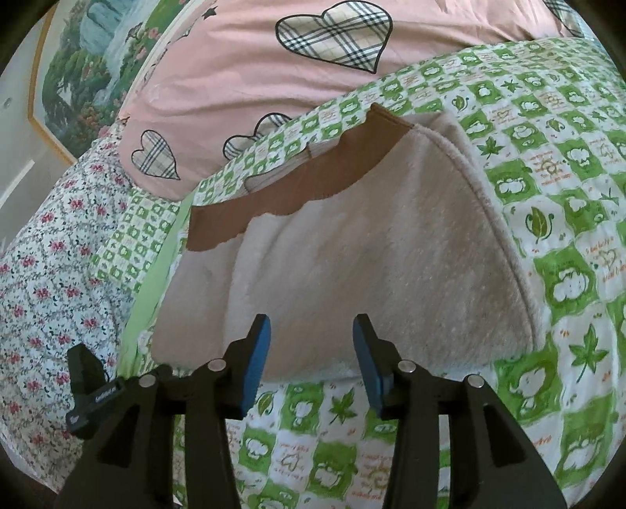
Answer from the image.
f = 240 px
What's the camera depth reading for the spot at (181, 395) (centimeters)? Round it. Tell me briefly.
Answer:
6 cm or so.
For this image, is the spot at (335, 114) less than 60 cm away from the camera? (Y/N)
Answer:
Y
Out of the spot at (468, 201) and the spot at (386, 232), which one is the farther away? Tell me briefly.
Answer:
Farther: the spot at (386, 232)
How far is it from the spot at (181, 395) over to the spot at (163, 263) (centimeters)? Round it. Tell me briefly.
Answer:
Best guess: 61 cm.
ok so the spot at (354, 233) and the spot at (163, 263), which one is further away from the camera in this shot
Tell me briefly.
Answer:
It would be the spot at (163, 263).
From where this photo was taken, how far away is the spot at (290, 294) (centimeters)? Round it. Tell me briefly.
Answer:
Roughly 19 cm.
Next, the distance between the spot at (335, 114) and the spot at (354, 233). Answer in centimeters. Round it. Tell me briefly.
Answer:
~28 cm
